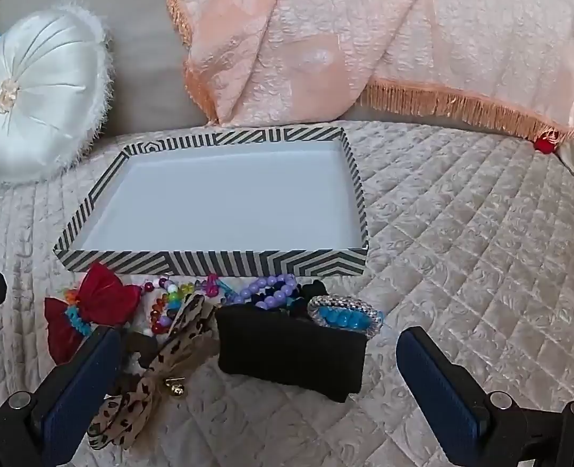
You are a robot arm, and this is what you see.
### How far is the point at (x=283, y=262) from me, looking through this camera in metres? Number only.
0.282

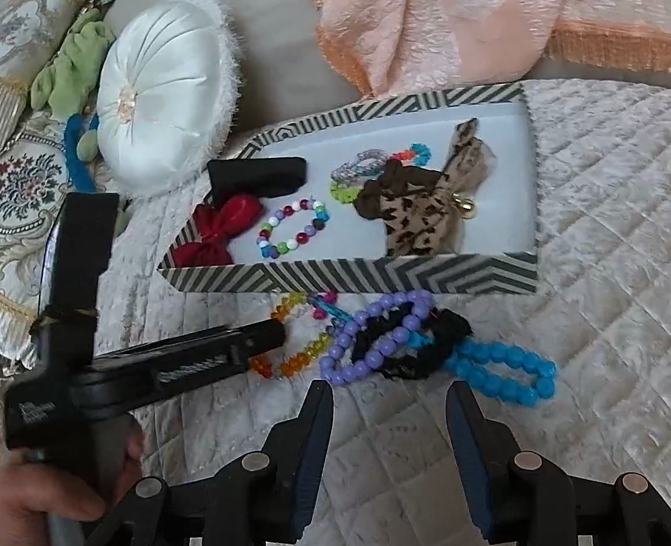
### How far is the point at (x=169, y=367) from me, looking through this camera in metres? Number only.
0.141

